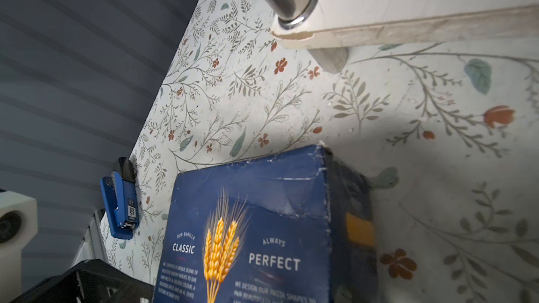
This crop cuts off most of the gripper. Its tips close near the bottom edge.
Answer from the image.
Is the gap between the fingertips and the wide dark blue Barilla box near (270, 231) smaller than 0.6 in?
No
